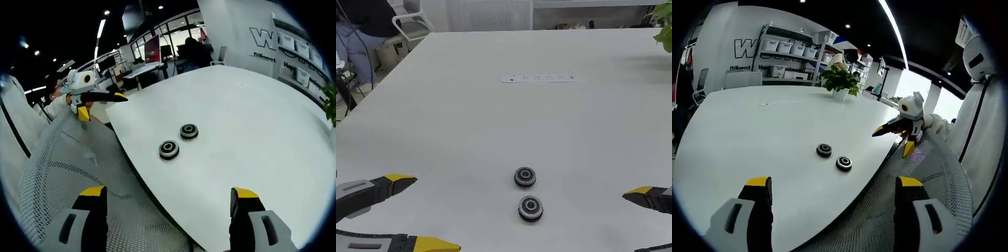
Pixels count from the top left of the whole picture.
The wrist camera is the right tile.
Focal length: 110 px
Question: Need depth of the spot at x=760, y=125 from the camera. Report lengths in mm. No need to be exact.
Answer: 341

Question: Roughly how far is the spot at x=842, y=94 from the green plant located at x=840, y=80 in the actual scene (mm)? No need to be exact.
Answer: 138

Question: Estimate the distance from the camera to the green plant located at x=840, y=80. Report lengths in mm. No need to be exact.
Answer: 893

Question: Quick one: depth of the spot at x=842, y=94 (mm)? No need to be exact.
Answer: 971

Question: Which is the more faraway one, the spot at x=829, y=45 or the spot at x=808, y=217?
Answer: spot at x=829, y=45

Question: I need to know: is the spot at x=814, y=45 nearer the camera than the spot at x=846, y=76 is? Return a boolean.
Answer: False

Question: Let me know the depth of the spot at x=832, y=213. Report lengths in mm. No need to be exact.
Answer: 163

Question: Distance from the spot at x=829, y=45 to the spot at x=808, y=217 (mm)? No need to be exact.
Answer: 3208

